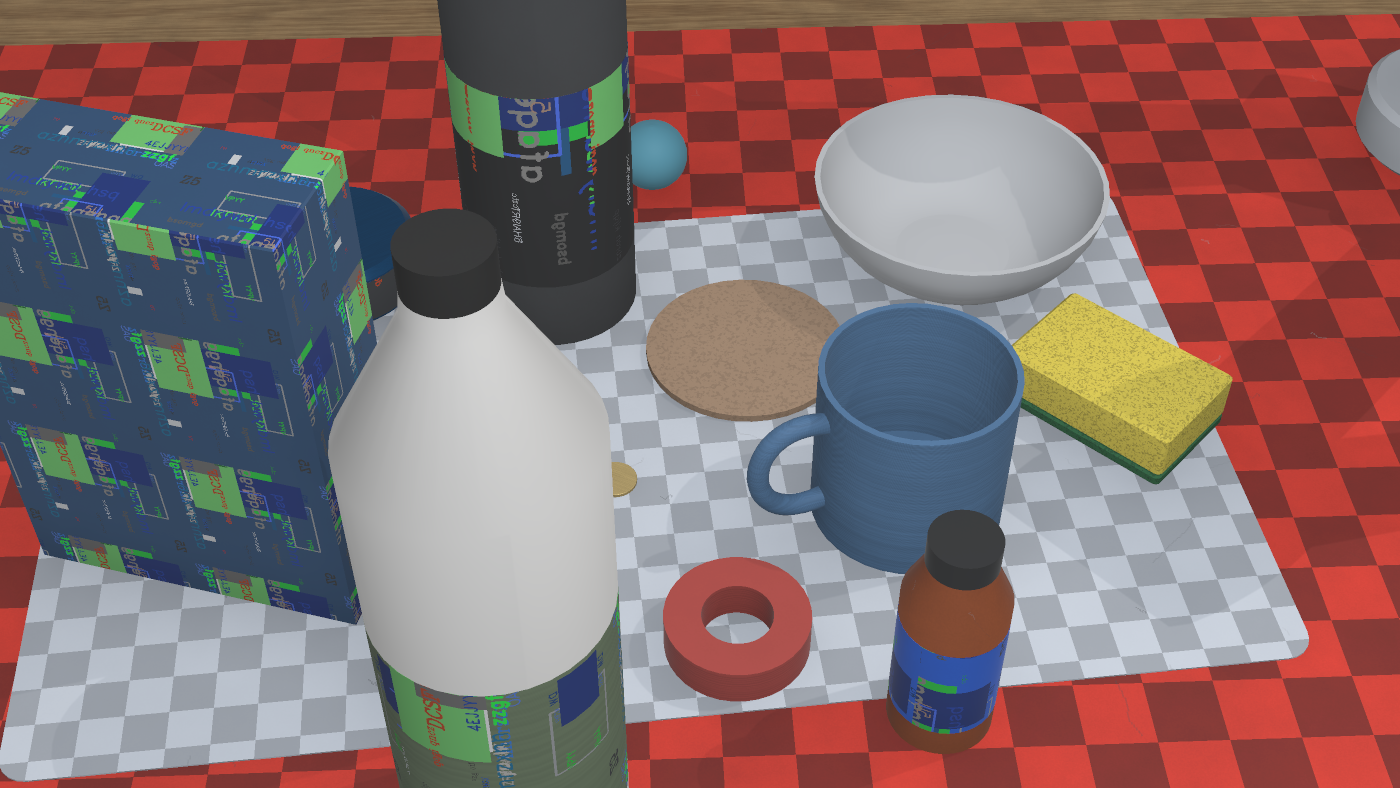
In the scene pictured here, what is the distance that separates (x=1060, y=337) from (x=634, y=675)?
0.915 ft

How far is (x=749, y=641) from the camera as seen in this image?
0.79m

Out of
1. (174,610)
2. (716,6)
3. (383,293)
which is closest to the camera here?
(174,610)

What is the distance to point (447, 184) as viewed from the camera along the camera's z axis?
102.1 cm

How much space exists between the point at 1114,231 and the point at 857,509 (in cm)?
29.0

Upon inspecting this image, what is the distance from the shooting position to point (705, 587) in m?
0.78

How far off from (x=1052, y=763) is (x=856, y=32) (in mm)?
553

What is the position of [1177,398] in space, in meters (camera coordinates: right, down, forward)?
(0.230, 0.002, 0.848)

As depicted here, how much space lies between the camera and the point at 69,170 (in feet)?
2.20

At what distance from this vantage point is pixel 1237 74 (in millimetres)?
1098

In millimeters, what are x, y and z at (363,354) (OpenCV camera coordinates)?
(-141, -17, 740)

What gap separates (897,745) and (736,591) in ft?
0.32

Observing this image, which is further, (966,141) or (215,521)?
(966,141)

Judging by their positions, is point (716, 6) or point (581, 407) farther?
point (716, 6)

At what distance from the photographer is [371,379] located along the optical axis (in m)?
0.53

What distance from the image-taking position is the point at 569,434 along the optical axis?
533mm

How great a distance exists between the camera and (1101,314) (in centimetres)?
89.1

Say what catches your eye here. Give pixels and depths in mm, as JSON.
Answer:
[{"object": "mug", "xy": [908, 397], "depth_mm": 855}, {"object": "box", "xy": [179, 349], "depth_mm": 690}]
